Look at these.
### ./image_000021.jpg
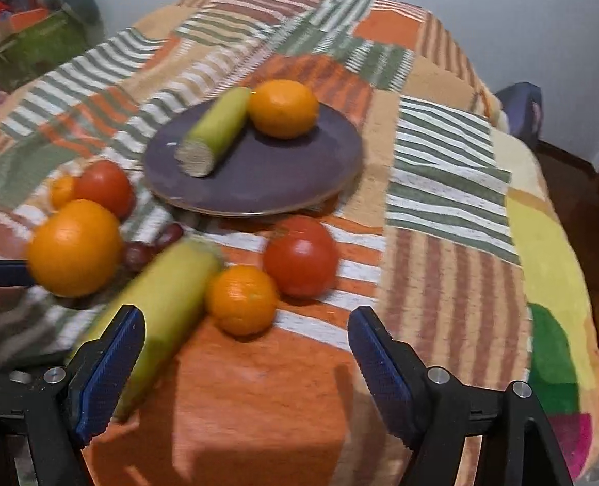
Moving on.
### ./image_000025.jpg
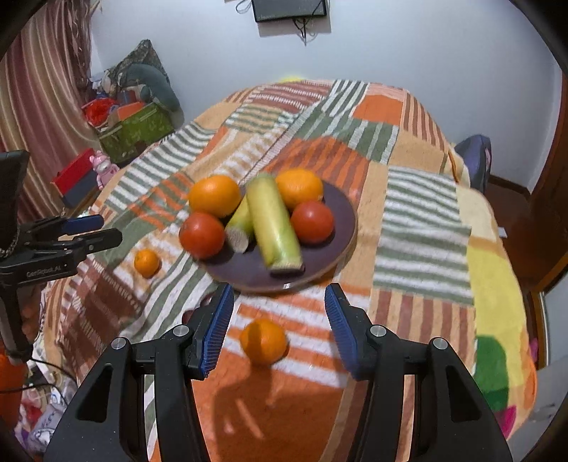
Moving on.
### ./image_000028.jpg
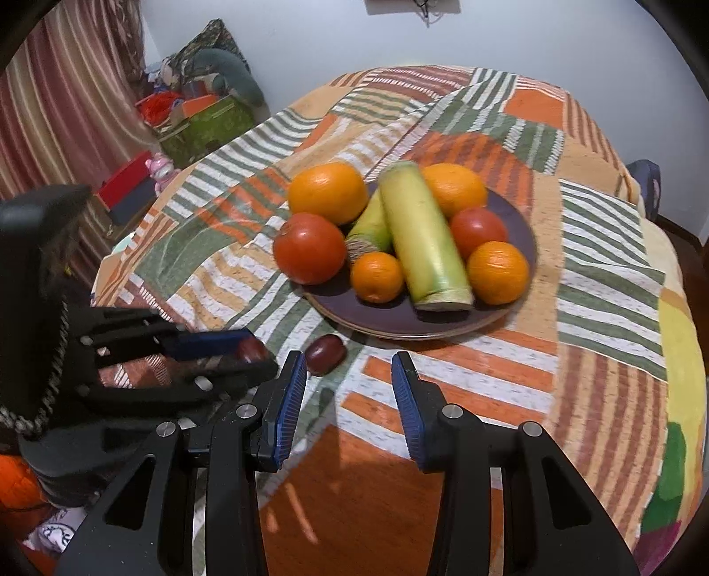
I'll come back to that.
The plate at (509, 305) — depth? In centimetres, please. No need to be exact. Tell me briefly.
I'd say 14 cm.
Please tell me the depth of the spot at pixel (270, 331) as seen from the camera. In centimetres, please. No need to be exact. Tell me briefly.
Somewhere near 18 cm.
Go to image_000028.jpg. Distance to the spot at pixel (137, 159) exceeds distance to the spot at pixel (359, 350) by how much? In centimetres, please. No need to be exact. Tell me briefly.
Depth difference is 53 cm.
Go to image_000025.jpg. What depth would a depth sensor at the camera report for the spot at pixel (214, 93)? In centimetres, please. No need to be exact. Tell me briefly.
About 124 cm from the camera.
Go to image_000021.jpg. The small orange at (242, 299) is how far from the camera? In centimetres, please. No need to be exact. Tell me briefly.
I'd estimate 16 cm.
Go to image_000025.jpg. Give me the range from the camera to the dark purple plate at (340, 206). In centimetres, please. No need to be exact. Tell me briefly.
Looks like 26 cm.
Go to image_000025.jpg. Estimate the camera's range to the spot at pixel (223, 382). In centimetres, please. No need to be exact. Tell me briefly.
15 cm or so.
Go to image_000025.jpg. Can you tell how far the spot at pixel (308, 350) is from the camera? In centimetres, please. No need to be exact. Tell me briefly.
It's roughly 16 cm from the lens.
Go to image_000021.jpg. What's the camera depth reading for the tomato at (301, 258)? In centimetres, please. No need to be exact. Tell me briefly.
That's 17 cm.
